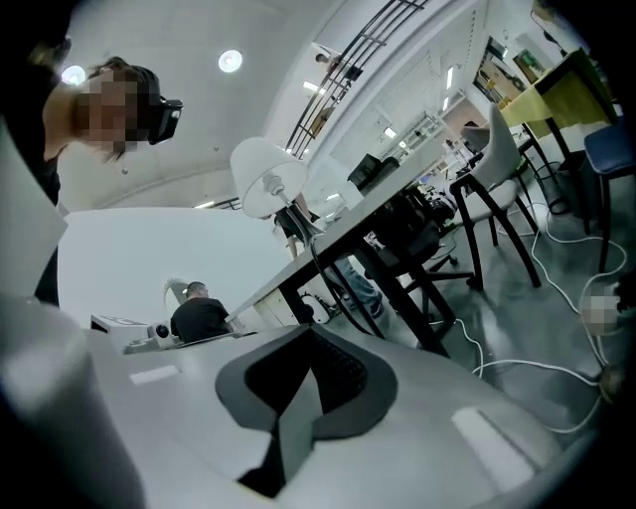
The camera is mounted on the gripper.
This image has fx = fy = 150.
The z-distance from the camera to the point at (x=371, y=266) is 31.8 centimeters.
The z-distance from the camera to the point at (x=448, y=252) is 113.6 centimeters.
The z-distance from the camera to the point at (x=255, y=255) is 234.3 centimeters.
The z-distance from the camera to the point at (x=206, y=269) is 181.1 centimeters.
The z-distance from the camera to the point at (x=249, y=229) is 249.7 centimeters.
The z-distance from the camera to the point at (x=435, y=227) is 74.7 centimeters.
